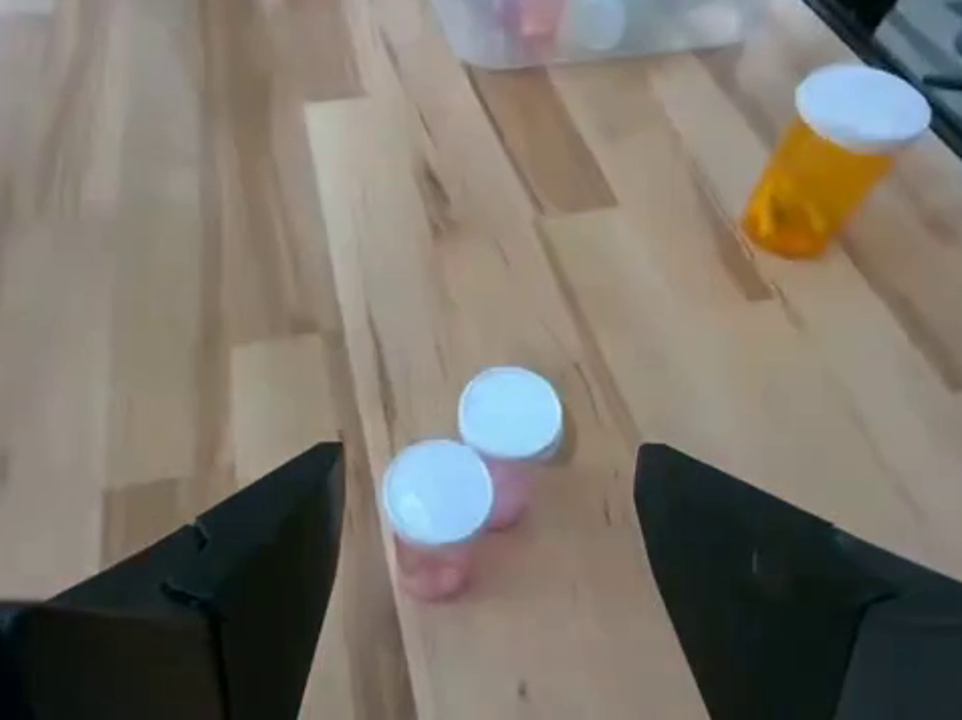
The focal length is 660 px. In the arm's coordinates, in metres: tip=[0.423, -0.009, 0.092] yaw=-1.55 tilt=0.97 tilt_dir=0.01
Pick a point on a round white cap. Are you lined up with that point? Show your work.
Round white cap: pixel (509, 406)
Where the gripper would land if lowered vertically: (475, 635)
Gap right in the picture: about 0.010 m
Gap up in the picture: about 0.055 m
Picture right, in the arm's axes = (cos(yaw), sin(yaw)) = (cos(-1.55), sin(-1.55)) = (0.021, -1.000)
Picture up, in the arm's axes = (-sin(yaw), cos(yaw)) = (1.000, 0.021)
Move = gap right * picture right + gap up * picture up = 0.010 * (0.021, -1.000) + 0.055 * (1.000, 0.021) = (0.055, -0.009) m
New position = tip + move = (0.423, -0.009) + (0.055, -0.009) = (0.478, -0.018) m
Length of the move = sqrt(0.055^2 + (-0.009)^2) = 0.056 m
Lined up (within 0.02 m)? 0.056 >= 0.02, so no
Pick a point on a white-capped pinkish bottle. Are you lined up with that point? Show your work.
White-capped pinkish bottle: pixel (436, 487)
Where the gripper would land if lowered vertically: (475, 635)
Gap right in the picture: about -0.012 m
Gap up in the picture: about 0.021 m
Picture right, in the arm's axes = (cos(yaw), sin(yaw)) = (cos(-1.55), sin(-1.55)) = (0.021, -1.000)
Picture up, in the arm's axes = (-sin(yaw), cos(yaw)) = (1.000, 0.021)
Move = gap right * picture right + gap up * picture up = -0.012 * (0.021, -1.000) + 0.021 * (1.000, 0.021) = (0.021, 0.012) m
New position = tip + move = (0.423, -0.009) + (0.021, 0.012) = (0.444, 0.003) m
Length of the move = sqrt(0.021^2 + 0.012^2) = 0.024 m
Lined up (within 0.02 m)? 0.024 >= 0.02, so no
